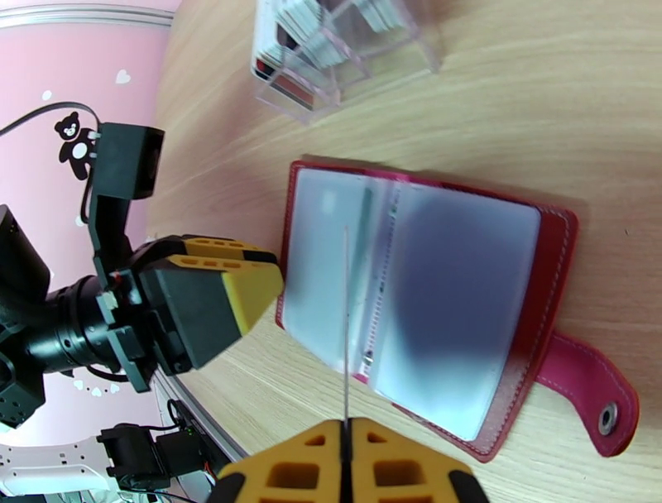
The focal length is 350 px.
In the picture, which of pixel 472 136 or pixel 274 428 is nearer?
pixel 472 136

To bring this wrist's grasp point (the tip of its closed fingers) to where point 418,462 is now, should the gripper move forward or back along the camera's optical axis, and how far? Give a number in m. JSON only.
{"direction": "back", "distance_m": 0.025}

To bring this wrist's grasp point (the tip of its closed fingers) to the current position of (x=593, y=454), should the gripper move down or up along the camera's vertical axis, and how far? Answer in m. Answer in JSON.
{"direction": "down", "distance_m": 0.026}

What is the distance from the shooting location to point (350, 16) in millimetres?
98

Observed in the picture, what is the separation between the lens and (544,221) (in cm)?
10.0

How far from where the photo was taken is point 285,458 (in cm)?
6.8

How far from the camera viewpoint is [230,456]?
331 mm

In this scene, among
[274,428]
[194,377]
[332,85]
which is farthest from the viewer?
[194,377]

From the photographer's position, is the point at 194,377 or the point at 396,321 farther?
the point at 194,377

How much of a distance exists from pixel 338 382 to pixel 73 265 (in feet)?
2.01

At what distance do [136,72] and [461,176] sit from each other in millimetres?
719

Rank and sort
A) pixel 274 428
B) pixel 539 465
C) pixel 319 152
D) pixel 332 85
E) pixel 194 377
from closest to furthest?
pixel 539 465
pixel 332 85
pixel 319 152
pixel 274 428
pixel 194 377

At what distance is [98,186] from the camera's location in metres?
0.15

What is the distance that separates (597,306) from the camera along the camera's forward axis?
9.2 cm

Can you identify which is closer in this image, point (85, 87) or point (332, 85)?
point (332, 85)

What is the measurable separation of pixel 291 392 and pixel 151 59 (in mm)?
709

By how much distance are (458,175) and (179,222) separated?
1.157 feet

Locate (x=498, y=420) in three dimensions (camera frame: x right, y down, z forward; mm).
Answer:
(61, 63, 114)

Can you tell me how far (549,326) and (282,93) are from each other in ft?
0.50

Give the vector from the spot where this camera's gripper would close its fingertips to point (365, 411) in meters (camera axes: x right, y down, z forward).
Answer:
(0.010, 0.033, 0.085)

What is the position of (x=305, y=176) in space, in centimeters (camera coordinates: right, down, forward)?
(-2.0, -4.5, 18.7)

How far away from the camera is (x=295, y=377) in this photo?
0.22 meters

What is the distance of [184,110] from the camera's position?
0.38 meters

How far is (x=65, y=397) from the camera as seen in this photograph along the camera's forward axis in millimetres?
488

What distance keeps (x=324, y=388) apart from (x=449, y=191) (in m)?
0.14

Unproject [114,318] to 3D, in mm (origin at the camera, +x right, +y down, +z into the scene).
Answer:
(-116, 30, 147)

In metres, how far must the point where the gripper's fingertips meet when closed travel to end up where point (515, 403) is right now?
0.07
